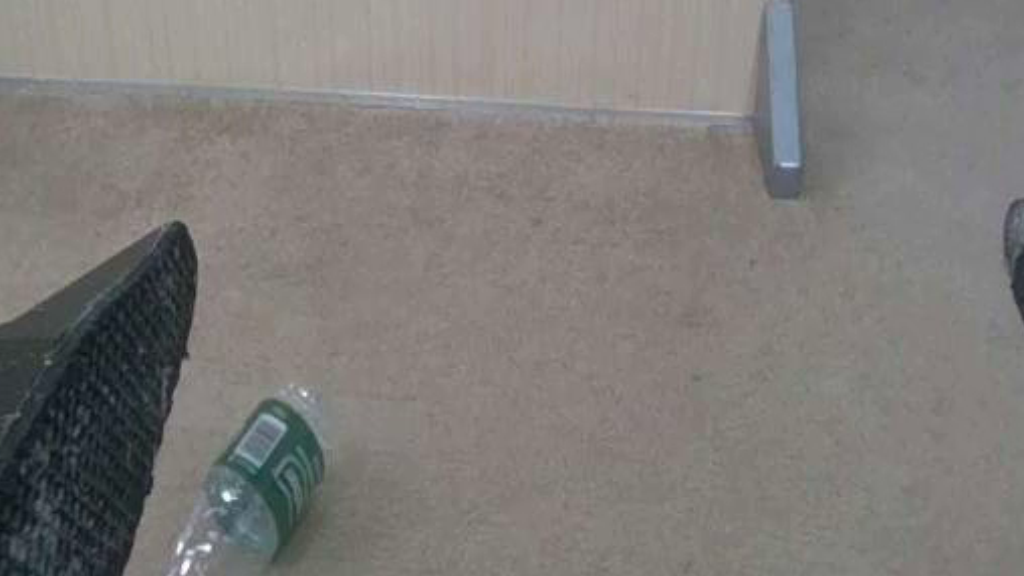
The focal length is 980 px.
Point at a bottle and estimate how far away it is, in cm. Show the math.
Position in the image: (232, 524)
Opposite edges: (192, 514), (270, 564)
Apparent size = √((270 - 192)² + (564 - 514)²) = 93 px
Actual size ≈ 5.7 cm
Depth = focal length × actual size / apparent size = 980 × 5.7 / 93 = 60.1 cm
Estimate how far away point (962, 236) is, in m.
0.91
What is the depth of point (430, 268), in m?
0.87
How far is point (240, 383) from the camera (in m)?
0.76
